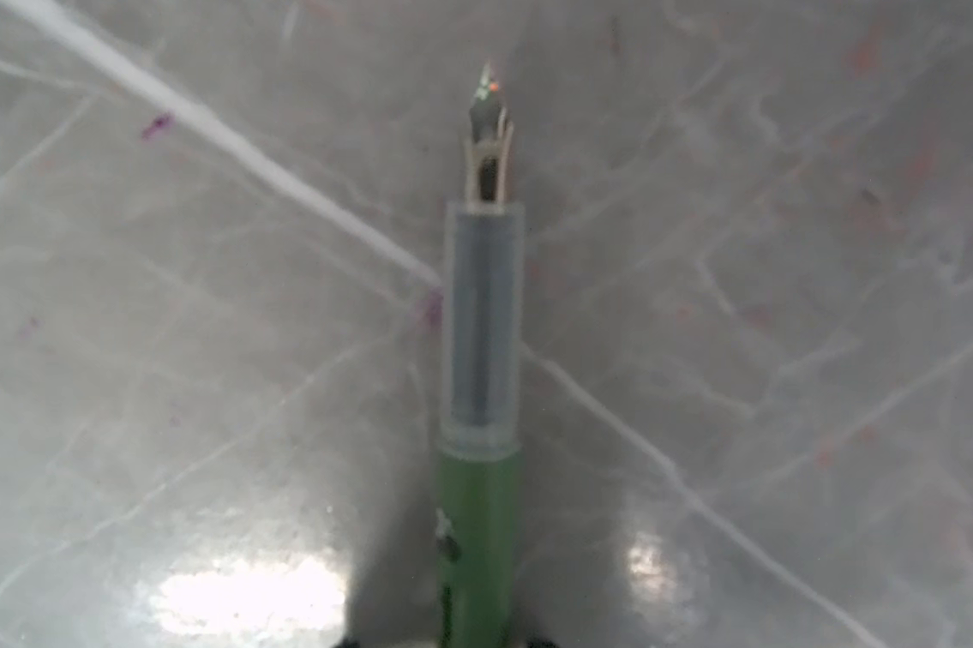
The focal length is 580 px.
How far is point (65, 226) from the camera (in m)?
0.084
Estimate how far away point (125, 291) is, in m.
0.085
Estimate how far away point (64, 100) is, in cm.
8.0
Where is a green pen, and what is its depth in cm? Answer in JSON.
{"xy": [484, 217], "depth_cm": 7.8}
